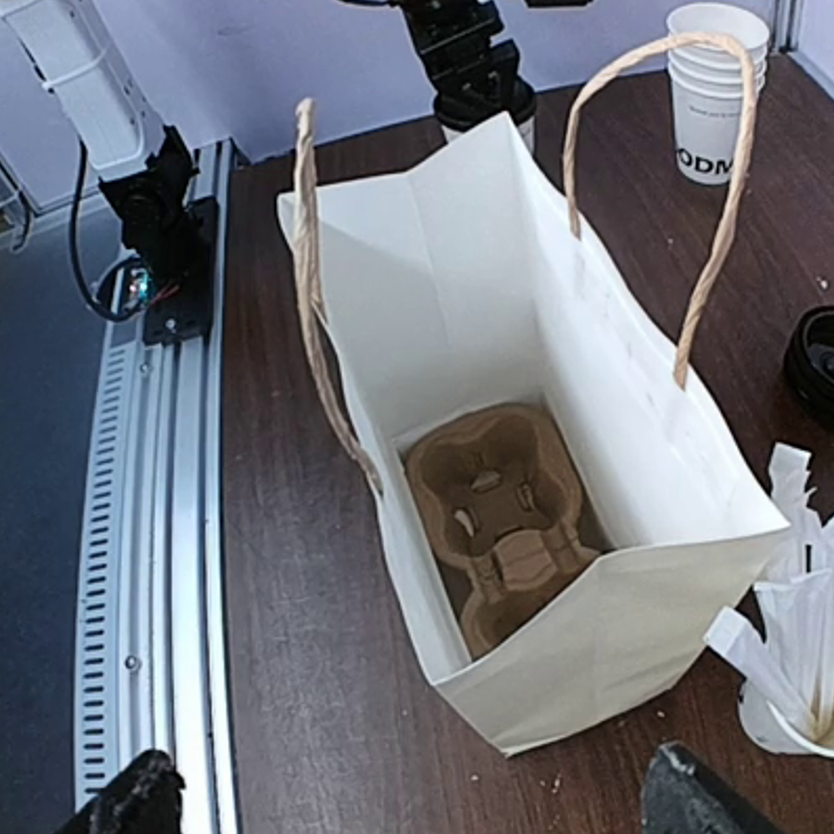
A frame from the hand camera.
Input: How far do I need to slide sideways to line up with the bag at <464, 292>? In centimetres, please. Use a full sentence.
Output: The left-right offset of the bag at <464, 292> with respect to the end effector is 2.8 cm to the right.
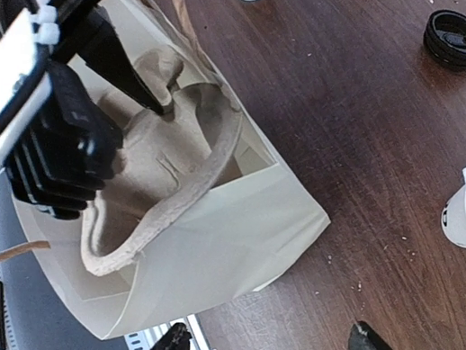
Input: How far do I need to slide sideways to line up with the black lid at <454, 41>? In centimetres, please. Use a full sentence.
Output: The left-right offset of the black lid at <454, 41> with respect to the end effector is 25.9 cm to the right.
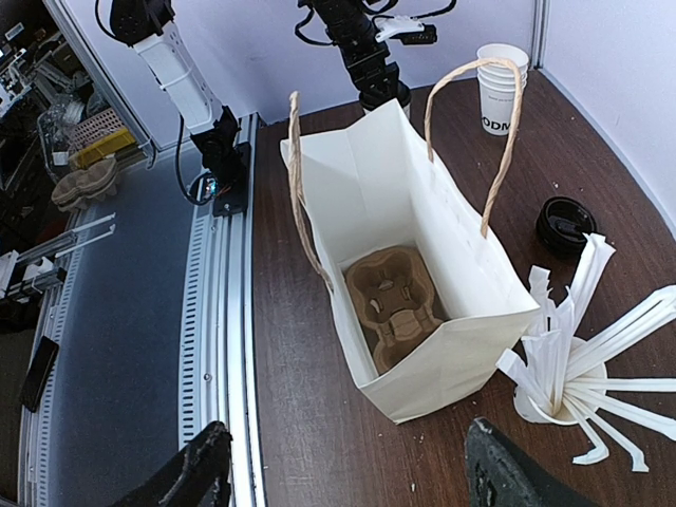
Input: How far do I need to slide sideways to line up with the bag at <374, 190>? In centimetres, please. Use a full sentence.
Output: The left-right offset of the bag at <374, 190> with respect to the end effector is 2.8 cm to the right.
